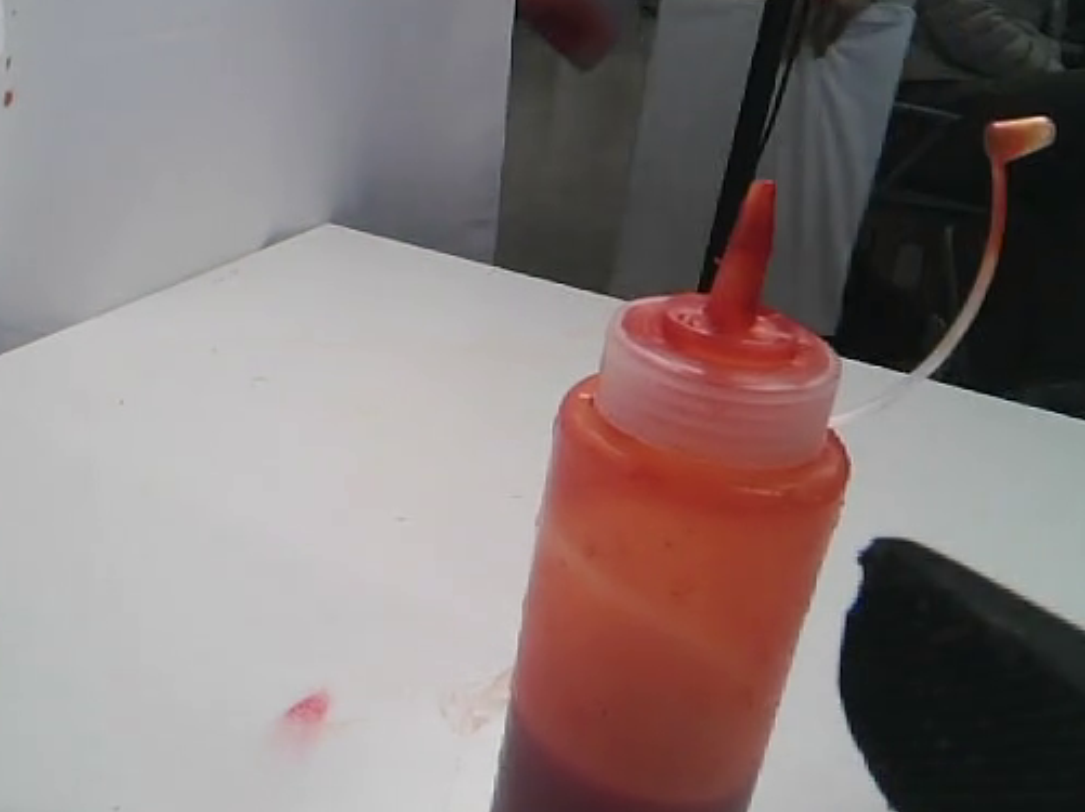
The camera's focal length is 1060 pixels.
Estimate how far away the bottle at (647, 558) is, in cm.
25.8
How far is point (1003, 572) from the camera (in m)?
0.49
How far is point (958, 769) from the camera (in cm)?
9.1
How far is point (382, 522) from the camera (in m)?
0.49
